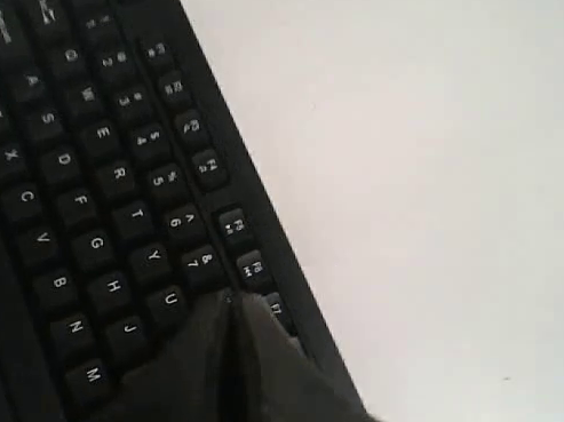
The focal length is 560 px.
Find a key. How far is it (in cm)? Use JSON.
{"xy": [108, 292], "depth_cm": 22.3}
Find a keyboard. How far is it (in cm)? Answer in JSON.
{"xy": [76, 189], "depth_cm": 23.1}
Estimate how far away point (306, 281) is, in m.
0.233
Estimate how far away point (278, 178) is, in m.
0.263
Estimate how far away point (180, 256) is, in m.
0.228
